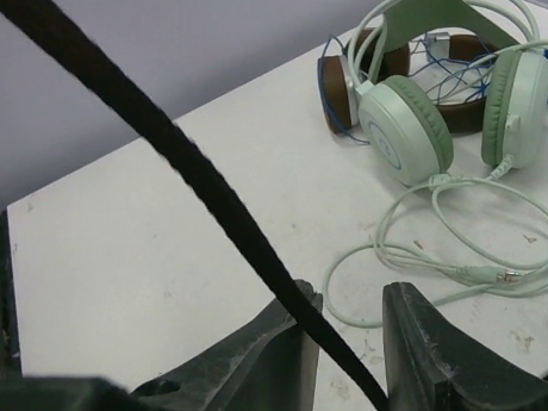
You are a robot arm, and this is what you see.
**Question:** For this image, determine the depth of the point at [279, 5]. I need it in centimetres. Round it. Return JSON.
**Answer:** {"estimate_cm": 73}

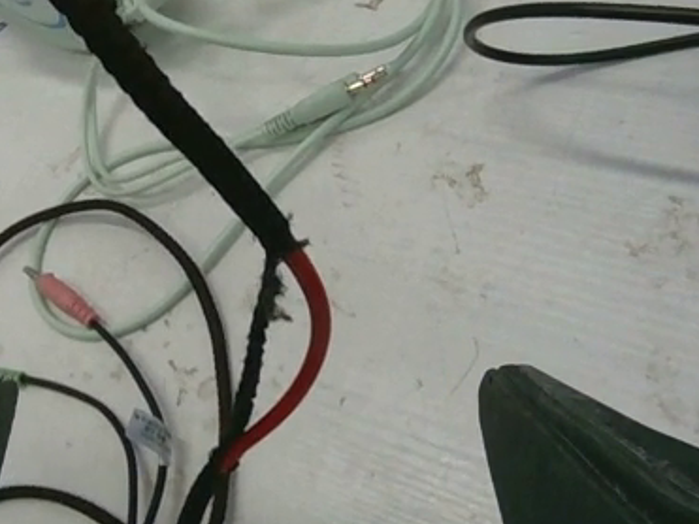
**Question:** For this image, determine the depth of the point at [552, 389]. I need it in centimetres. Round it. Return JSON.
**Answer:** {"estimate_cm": 13}

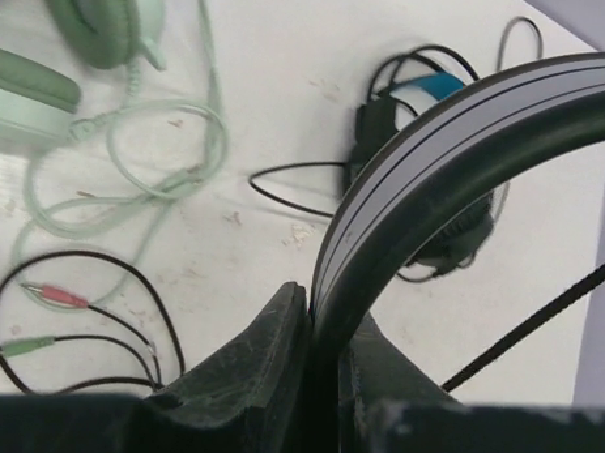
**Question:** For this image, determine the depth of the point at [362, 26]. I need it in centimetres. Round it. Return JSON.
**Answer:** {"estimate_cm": 57}

